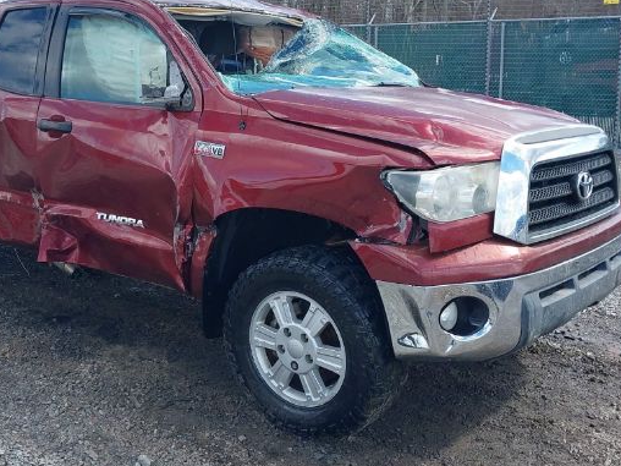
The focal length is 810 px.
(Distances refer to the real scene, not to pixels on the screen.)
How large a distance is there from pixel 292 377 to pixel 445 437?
29.5 inches

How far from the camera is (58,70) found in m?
4.57

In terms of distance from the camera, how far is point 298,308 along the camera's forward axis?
3.68m

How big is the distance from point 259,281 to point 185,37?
53.8 inches

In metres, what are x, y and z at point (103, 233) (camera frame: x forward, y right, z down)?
(4.38, -1.15, 0.00)

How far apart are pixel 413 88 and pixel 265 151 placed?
4.65 feet

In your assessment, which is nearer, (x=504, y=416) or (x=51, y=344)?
(x=504, y=416)

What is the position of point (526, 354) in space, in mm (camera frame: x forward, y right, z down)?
(4766, 1225, 690)

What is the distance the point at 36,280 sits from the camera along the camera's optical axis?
6.01 m

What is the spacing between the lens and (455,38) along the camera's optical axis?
598 inches

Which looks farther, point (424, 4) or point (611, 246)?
point (424, 4)

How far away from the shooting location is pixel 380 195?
333 centimetres

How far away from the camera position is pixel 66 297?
5.65m

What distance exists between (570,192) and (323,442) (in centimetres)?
162

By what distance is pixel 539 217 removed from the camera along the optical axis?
3.63m

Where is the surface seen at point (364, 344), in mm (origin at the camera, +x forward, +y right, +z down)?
(3387, 222, 460)

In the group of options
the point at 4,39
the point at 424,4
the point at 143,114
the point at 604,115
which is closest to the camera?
the point at 143,114

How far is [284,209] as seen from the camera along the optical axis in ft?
11.9

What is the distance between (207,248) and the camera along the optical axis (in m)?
3.93

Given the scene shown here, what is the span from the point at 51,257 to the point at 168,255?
37.1 inches

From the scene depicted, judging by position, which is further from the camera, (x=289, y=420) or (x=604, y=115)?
(x=604, y=115)

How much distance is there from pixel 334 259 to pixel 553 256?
929 mm

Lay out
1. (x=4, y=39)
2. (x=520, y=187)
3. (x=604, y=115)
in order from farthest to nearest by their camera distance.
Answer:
1. (x=604, y=115)
2. (x=4, y=39)
3. (x=520, y=187)
